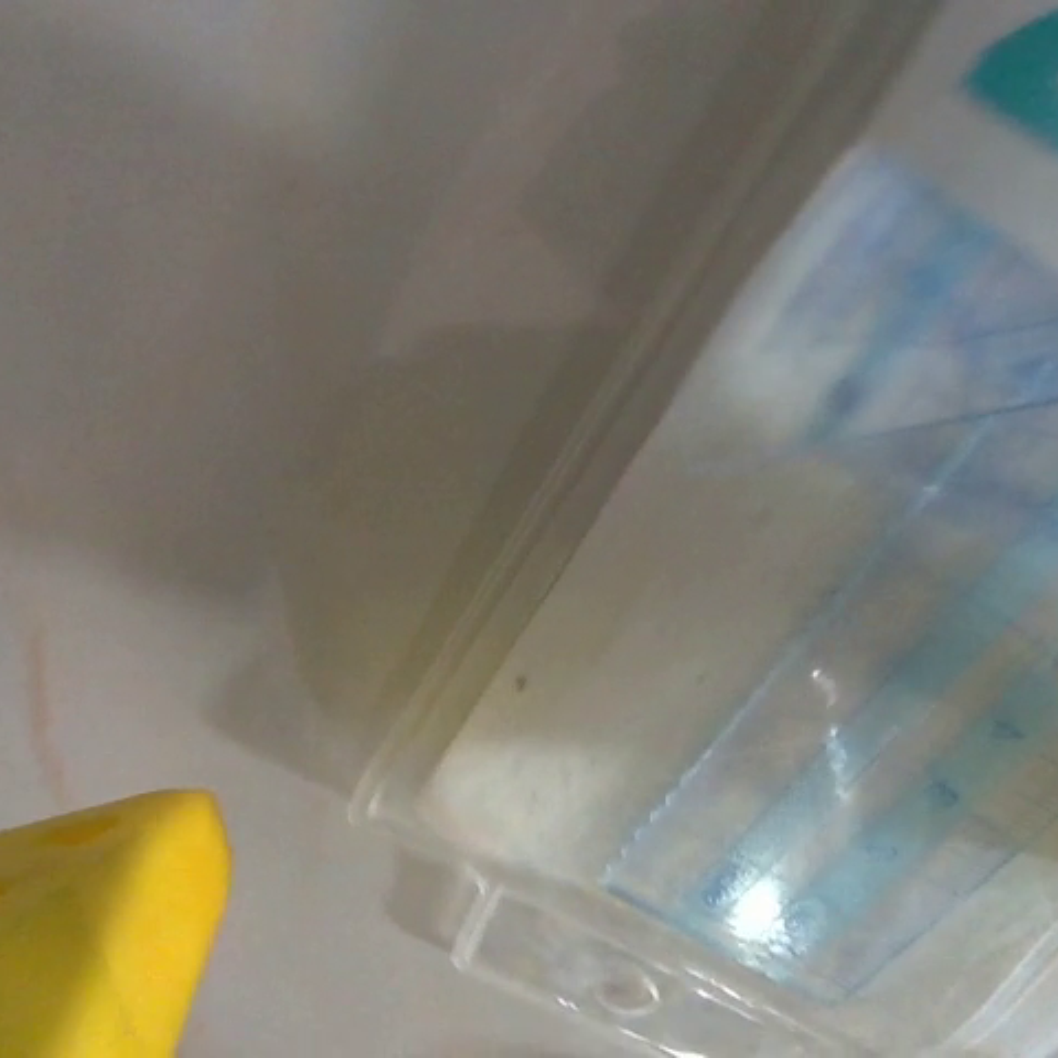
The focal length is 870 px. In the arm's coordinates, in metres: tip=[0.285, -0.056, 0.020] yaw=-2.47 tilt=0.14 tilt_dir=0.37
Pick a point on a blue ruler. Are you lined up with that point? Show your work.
Blue ruler: pixel (981, 662)
Spot straight below the gripper: (664, 806)
Offset right in the picture ≈ 0.032 m
Offset up in the picture ≈ 0.022 m
Picture right, in the arm's axes = (cos(yaw), sin(yaw)) = (cos(-2.47), sin(-2.47)) = (-0.783, -0.622)
Picture up, in the arm's axes = (-sin(yaw), cos(yaw)) = (0.622, -0.783)
Move = offset right * picture right + offset up * picture up = 0.032 * (-0.783, -0.622) + 0.022 * (0.622, -0.783) = (-0.011, -0.037) m
Goal = tip + move = (0.285, -0.056) + (-0.011, -0.037) = (0.274, -0.093) m
Distance to move = sqrt((-0.011)^2 + (-0.037)^2) = 0.039 m
Lined up (within 0.02 m)? 0.039 >= 0.02, so no
